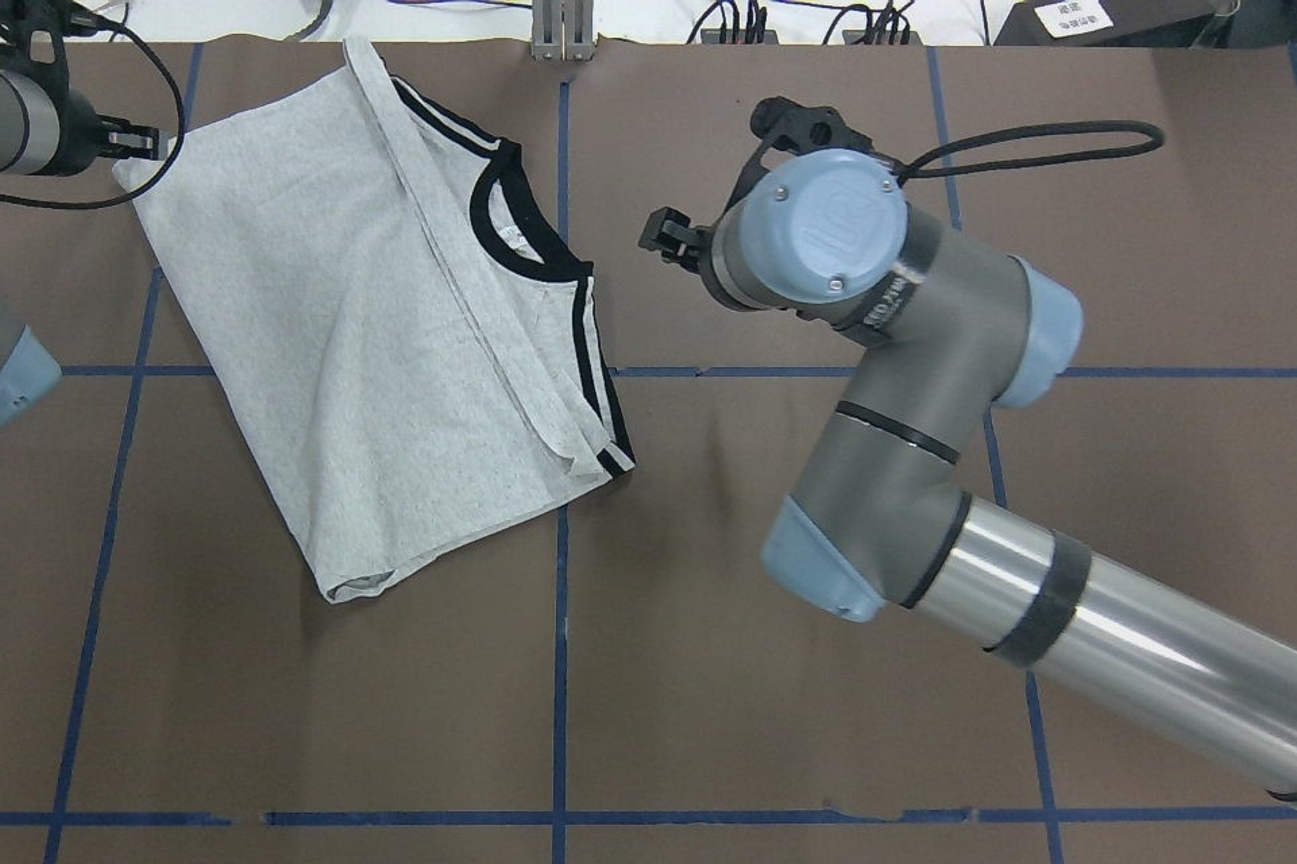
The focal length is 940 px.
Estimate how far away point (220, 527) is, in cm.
83.7
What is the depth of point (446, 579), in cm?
82.4
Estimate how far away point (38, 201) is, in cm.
95.6
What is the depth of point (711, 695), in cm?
79.3
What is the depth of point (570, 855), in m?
0.745
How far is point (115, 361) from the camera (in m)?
0.896
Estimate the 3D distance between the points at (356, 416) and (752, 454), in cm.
36.3
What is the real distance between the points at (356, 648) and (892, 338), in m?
0.509
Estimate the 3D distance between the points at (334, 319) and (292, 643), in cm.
30.8
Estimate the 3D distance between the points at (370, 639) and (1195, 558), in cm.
73.1
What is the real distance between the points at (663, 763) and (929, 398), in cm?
39.7
